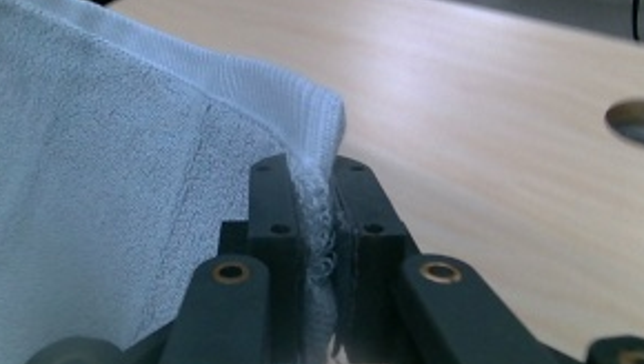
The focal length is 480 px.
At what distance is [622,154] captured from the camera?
0.31 m

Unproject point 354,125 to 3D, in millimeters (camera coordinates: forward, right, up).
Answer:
(352, 22, 41)

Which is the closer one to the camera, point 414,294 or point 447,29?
point 414,294

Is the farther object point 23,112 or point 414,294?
point 23,112

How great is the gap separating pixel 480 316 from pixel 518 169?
0.869 ft

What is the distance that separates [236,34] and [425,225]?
0.944 ft

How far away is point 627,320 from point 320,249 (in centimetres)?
20.7

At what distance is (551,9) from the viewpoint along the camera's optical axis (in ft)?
5.22

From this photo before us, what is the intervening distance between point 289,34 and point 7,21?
0.26 m

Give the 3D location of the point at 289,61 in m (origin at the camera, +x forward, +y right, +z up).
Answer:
(0.423, -0.029, 0.107)

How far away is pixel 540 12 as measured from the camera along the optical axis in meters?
1.59

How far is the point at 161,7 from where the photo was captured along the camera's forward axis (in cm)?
53.9

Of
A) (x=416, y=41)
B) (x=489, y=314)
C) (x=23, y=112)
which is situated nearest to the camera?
(x=489, y=314)

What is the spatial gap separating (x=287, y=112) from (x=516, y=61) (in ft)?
1.01

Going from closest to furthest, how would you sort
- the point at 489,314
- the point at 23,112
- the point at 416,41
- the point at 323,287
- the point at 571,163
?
the point at 489,314 → the point at 323,287 → the point at 23,112 → the point at 571,163 → the point at 416,41

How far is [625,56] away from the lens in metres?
0.37

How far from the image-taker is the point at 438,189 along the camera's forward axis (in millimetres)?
303

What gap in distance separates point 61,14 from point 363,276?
222mm

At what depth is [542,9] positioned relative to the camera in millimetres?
1594

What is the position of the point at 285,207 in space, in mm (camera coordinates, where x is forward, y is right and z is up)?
(85, -7, -4)

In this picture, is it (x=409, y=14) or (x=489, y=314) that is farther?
(x=409, y=14)

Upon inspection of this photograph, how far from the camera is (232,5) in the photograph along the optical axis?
518 mm

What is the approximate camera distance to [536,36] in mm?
404
